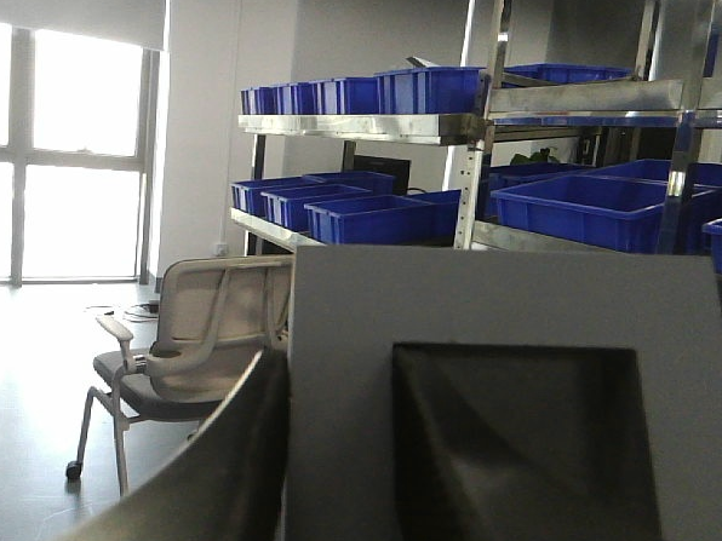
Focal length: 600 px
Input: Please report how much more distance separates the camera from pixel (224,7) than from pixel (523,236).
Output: 7.0 ft
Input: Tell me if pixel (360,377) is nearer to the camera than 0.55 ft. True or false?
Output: true
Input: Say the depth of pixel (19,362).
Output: 9.6 ft
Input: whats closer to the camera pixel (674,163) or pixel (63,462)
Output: pixel (674,163)
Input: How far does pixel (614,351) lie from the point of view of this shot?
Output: 0.4 ft
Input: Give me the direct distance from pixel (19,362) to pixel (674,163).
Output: 9.5 ft
